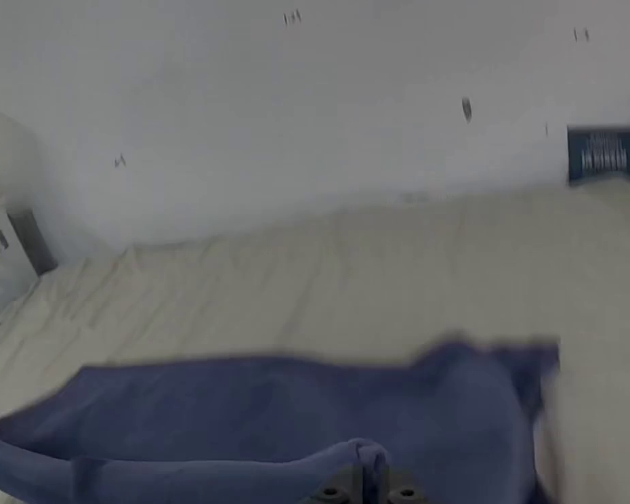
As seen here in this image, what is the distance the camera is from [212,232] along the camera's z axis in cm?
112.5

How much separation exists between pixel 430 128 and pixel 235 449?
0.758m

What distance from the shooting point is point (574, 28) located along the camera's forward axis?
0.609 metres

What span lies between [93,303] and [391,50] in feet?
2.795

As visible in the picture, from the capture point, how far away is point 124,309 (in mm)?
704

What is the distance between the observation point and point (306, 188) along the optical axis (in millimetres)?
976

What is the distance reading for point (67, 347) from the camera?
63.2 cm

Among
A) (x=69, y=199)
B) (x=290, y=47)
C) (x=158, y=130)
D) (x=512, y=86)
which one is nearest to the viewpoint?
(x=512, y=86)

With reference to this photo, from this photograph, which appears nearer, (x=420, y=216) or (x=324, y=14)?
(x=420, y=216)

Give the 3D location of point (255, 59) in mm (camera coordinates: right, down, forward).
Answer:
(-156, -461, 861)

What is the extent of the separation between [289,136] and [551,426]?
0.840 m

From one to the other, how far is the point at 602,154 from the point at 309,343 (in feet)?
2.568

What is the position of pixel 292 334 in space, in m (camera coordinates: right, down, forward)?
(-0.028, 0.100, 0.468)

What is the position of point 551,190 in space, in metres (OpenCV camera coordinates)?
(0.472, -0.139, 0.679)

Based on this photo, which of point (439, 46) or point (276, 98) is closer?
point (439, 46)

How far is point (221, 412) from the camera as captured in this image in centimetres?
35.6

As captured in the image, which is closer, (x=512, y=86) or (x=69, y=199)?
(x=512, y=86)

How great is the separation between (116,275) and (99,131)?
0.498 meters

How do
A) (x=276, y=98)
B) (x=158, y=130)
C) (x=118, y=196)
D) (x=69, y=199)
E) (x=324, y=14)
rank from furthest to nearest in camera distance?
(x=69, y=199), (x=118, y=196), (x=158, y=130), (x=276, y=98), (x=324, y=14)

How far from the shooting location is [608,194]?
60.4 cm

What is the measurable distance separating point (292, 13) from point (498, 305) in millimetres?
770

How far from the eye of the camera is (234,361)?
434mm

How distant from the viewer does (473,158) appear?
815 mm
